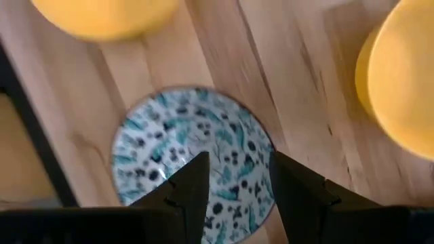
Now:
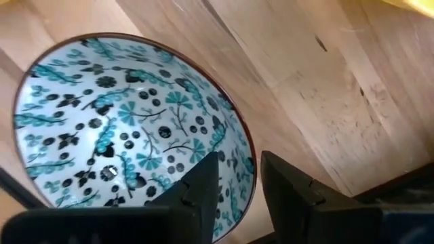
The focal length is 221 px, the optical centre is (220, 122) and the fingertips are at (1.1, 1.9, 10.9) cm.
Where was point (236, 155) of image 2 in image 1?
[260, 185]
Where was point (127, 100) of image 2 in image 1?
[187, 126]
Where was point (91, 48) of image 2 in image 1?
[199, 95]
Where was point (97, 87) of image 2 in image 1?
[174, 112]
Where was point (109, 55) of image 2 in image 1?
[204, 100]
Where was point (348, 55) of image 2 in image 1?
[345, 142]
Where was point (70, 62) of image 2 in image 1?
[179, 97]
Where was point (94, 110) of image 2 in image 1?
[163, 126]
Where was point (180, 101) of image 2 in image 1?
[224, 137]
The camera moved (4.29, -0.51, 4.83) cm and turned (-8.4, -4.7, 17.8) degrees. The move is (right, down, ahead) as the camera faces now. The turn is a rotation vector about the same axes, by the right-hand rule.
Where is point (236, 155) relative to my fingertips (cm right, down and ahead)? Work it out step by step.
In image 1: (260, 185)
Lens distortion: small
With the camera's turn undone = (260, 185) rotated by (8.4, 4.7, -17.8) degrees = (290, 135)
Parallax in x = 290 − 236 = 54 px
Pixels from centre = 290 − 220 = 70 px
Depth = (focal length × move right − pixels from centre × move ahead) ÷ parallax = (221 × 4.29 − 70 × 4.83) ÷ 54 = (948.09 − 338.1) ÷ 54 = 609.99 ÷ 54 = 11.3 cm
Right of the camera = (x − centre x) × depth ÷ focal length = (236 − 220) × 11.3 ÷ 221 = 0.8 cm
Down from the camera = (y − centre y) × depth ÷ focal length = (155 − 122) × 11.3 ÷ 221 = 1.7 cm
Offset = (right, down, depth) − fingertips = (0.8, 1.7, 11.3) − (1.1, 1.9, 10.9) = (-0.3, -0.2, 0.4) cm
Would the fingertips close on that exact spot? yes
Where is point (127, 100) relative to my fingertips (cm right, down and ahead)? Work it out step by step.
In image 1: (187, 126)
Lens distortion: small
With the camera's turn undone = (187, 126) rotated by (8.4, 4.7, -17.8) degrees = (203, 101)
Parallax in x = 203 − 127 = 76 px
Pixels from centre = 203 − 220 = -17 px
Depth = (focal length × move right − pixels from centre × move ahead) ÷ parallax = (221 × 4.29 − (-17) × 4.83) ÷ 76 = (948.09 − (-82.11)) ÷ 76 = 1030.2 ÷ 76 = 13.6 cm
Right of the camera = (x − centre x) × depth ÷ focal length = (127 − 220) × 13.6 ÷ 221 = -5.7 cm
Down from the camera = (y − centre y) × depth ÷ focal length = (100 − 122) × 13.6 ÷ 221 = -1.4 cm
Offset = (right, down, depth) − fingertips = (-5.7, -1.4, 13.6) − (1.1, 1.9, 10.9) = (-6.8, -3.3, 2.7) cm
Would the fingertips close on that exact spot? no
